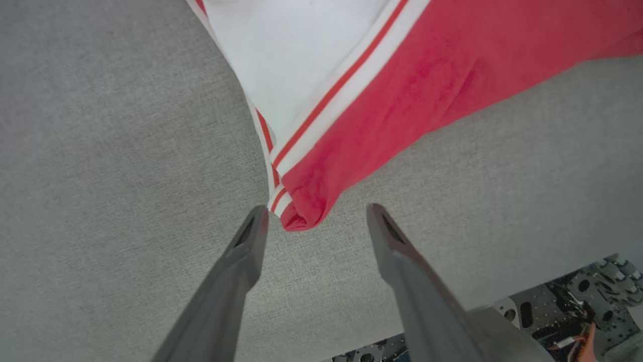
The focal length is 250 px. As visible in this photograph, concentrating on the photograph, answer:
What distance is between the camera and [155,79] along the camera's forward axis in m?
0.174

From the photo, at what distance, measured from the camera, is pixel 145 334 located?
0.210m

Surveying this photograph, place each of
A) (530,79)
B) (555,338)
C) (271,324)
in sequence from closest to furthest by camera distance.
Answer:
(530,79)
(271,324)
(555,338)

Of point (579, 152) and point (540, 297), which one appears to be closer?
point (579, 152)

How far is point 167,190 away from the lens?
0.602 feet

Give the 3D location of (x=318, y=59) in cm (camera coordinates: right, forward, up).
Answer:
(-0.1, 14.6, 6.7)

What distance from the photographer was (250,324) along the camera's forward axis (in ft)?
0.685

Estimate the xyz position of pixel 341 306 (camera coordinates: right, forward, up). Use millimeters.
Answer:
(17, 204, -112)

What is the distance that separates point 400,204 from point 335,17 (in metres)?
0.129

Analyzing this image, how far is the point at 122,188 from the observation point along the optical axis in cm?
18.6

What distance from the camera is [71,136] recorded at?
18.6 centimetres

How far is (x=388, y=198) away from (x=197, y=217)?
0.142 metres

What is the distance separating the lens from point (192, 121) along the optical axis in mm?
175

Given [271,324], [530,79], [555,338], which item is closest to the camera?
[530,79]

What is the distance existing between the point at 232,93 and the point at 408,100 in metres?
0.117

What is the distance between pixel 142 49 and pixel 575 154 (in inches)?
12.65

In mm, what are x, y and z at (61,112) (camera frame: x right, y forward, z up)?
(-204, 184, 46)

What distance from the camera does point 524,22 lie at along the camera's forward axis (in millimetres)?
146

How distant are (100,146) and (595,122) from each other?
0.365 metres

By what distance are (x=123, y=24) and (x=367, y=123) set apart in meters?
0.189

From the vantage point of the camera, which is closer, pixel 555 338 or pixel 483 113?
pixel 483 113

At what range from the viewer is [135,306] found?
0.204 m
